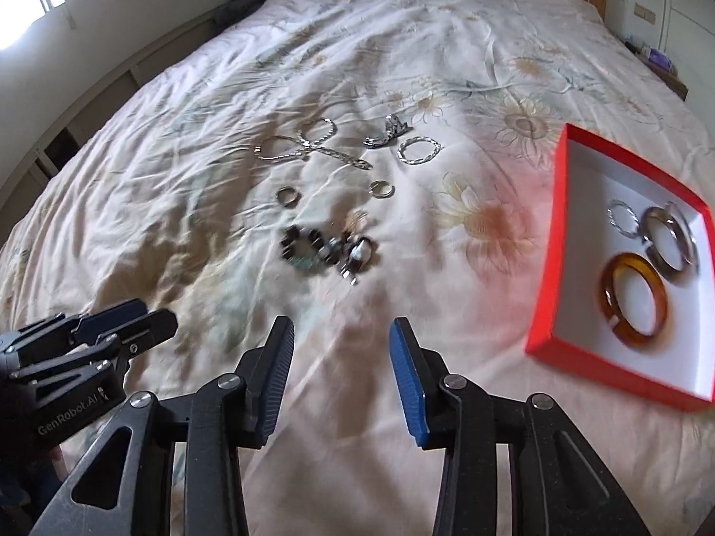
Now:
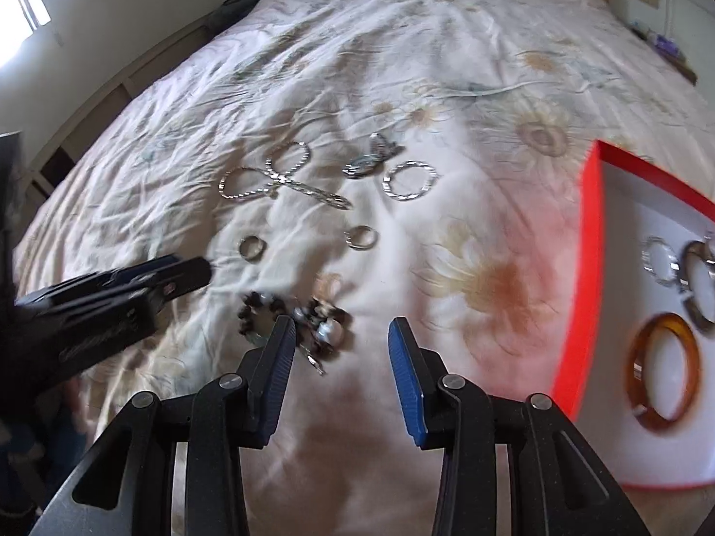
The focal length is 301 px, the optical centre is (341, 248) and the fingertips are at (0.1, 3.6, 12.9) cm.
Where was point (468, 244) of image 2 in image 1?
[466, 192]
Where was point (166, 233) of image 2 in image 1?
[207, 185]
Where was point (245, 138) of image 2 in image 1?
[278, 112]
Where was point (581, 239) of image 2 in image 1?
[553, 198]
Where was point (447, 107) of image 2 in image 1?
[448, 98]
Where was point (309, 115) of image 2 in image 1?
[333, 99]
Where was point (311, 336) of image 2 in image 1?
[345, 256]
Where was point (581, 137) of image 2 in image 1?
[558, 125]
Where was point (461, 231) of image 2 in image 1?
[461, 184]
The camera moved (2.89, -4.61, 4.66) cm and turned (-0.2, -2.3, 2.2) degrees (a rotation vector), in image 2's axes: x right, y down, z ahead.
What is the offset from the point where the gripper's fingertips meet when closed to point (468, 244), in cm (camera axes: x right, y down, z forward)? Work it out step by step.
In image 1: (466, 192)
Lens distortion: too large to triangulate
Depth by eye ≈ 16.9 cm
Right of the camera ≈ 7.6 cm
Down from the camera ≈ -0.3 cm
From the fingertips = (right, down, depth) - fingertips = (7.6, -0.3, 16.9) - (0.1, 3.6, 12.9) = (7.5, -3.9, 4.0) cm
Between the fingers? no
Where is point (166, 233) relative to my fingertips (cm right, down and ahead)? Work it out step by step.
In image 1: (207, 185)
Lens distortion: too large to triangulate
Depth by eye ≈ 23.2 cm
Right of the camera ≈ -15.4 cm
Down from the camera ≈ -1.3 cm
From the fingertips = (right, down, depth) - fingertips = (-15.4, -1.3, 23.2) - (0.1, 3.6, 12.9) = (-15.5, -4.9, 10.3) cm
Between the fingers? no
